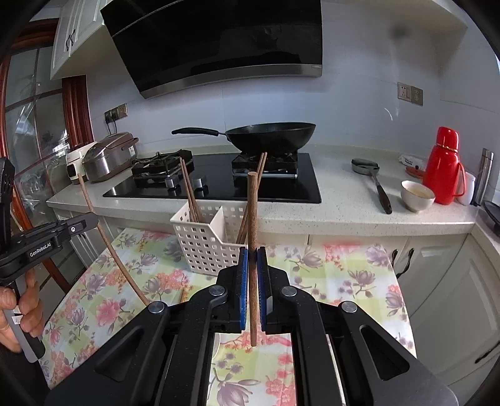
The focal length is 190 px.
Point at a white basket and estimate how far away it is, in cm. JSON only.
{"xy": [209, 247], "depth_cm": 34.8}
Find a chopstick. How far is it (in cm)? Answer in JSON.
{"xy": [242, 234], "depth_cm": 36.6}
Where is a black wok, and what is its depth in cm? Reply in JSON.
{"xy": [275, 138], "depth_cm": 50.1}
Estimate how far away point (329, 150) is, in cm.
85.9
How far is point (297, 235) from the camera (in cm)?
44.2
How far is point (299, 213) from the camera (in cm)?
42.1
